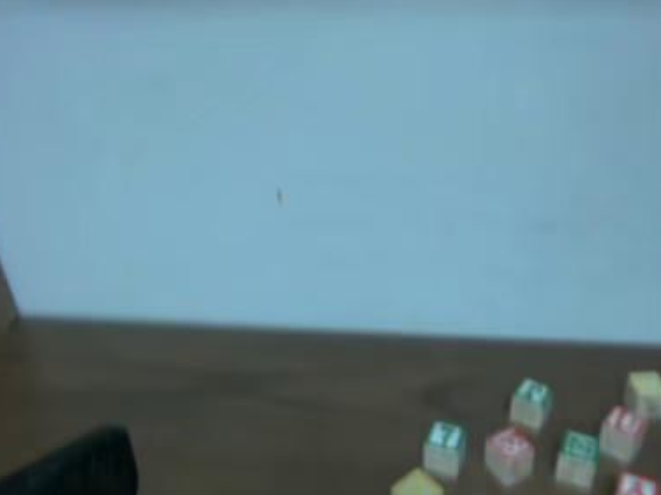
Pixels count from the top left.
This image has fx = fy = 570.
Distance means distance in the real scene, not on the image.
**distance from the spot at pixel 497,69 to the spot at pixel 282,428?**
The segment joining the spot at pixel 497,69 and the spot at pixel 282,428 has a length of 39.1 cm.

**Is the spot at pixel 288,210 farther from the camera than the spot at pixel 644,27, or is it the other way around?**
Of the spot at pixel 288,210 and the spot at pixel 644,27, the camera is farther from the spot at pixel 288,210.

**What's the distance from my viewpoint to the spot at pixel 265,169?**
The depth of the spot at pixel 265,169 is 60.7 cm.

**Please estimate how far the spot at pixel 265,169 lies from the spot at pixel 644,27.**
In the real scene, the spot at pixel 265,169 and the spot at pixel 644,27 are separated by 38.3 cm, point to point.

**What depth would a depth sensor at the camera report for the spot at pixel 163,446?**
From where the picture was taken, the spot at pixel 163,446 is about 54.1 cm away.

